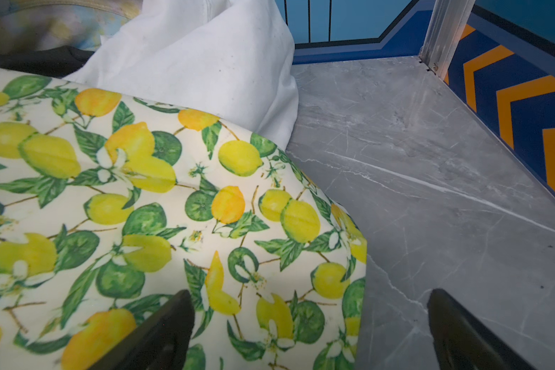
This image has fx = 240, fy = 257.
the lemon-print cloth @ (125, 198) height off gripper centerline, wrist view (cm)	up 1.0
the lemon-print cloth @ (125, 198) sideways distance from gripper (cm)	left 10.4
depth of the lemon-print cloth @ (125, 198) (cm)	13.6
